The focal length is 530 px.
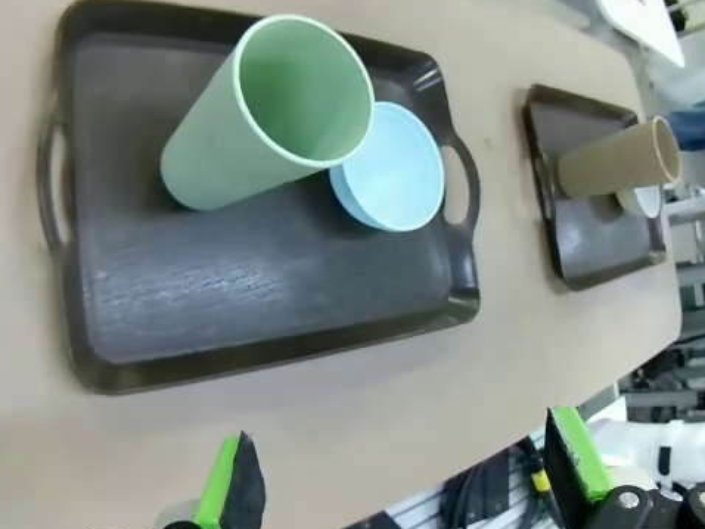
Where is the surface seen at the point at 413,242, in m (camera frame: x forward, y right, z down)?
(0.517, 0.060, -0.022)

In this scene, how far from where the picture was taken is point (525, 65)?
68.6 cm

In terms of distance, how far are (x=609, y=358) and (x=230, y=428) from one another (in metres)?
0.613

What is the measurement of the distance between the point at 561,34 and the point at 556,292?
0.432 meters

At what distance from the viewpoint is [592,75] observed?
2.690ft

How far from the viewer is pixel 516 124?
655 mm

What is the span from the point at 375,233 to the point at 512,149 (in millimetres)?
266

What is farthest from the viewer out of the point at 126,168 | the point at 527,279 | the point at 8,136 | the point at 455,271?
the point at 527,279

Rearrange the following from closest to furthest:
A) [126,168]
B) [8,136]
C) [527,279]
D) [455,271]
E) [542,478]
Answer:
[8,136] < [126,168] < [455,271] < [527,279] < [542,478]

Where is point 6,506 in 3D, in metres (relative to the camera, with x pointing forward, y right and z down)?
(0.275, -0.230, 0.159)

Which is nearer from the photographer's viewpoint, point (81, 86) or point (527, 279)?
point (81, 86)

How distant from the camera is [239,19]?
0.403m

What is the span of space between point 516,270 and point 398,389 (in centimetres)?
23.0

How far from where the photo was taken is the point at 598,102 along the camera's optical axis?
765 mm

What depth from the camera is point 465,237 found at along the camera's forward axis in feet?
1.781

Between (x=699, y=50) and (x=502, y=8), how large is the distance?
12.224ft

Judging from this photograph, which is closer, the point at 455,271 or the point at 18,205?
the point at 18,205

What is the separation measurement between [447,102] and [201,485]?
0.436m

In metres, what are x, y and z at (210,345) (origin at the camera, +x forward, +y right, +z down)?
(0.382, -0.106, 0.060)

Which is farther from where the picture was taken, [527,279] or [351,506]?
[527,279]

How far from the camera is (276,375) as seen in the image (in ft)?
1.356

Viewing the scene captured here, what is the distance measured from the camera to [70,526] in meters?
0.300

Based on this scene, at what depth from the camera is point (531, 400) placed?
2.033 feet
